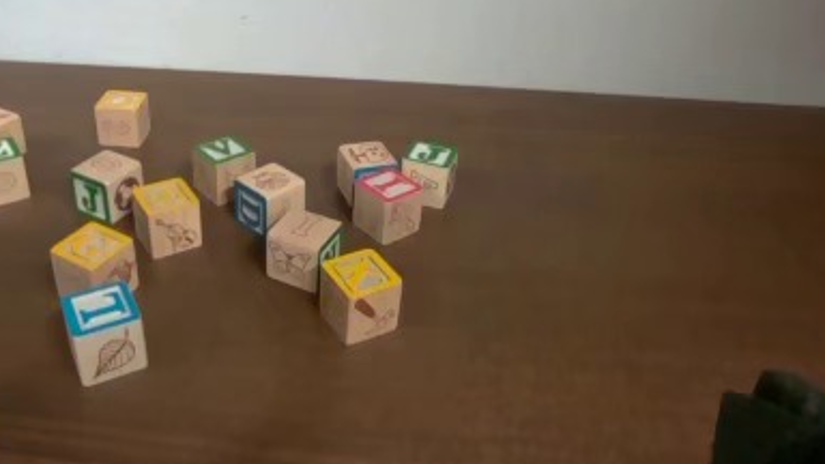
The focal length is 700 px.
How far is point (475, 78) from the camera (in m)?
0.620
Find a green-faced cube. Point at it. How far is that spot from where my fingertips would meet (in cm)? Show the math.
Where the fingertips would meet: pixel (312, 415), depth ≈ 9.5 cm
Green-faced cube: pixel (432, 160), depth ≈ 43.9 cm
Forward = object depth − fingertip depth = 43.9 − 9.5 = 34.4 cm
Right of the fingertips ≈ 7.5 cm
Down from the fingertips ≈ -3.4 cm
Straight-line distance = √(forward² + right² + down²) = √(34.4² + 7.5² + (-3.4)²) = 35.4 cm
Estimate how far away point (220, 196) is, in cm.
43.8
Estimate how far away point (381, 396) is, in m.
0.311
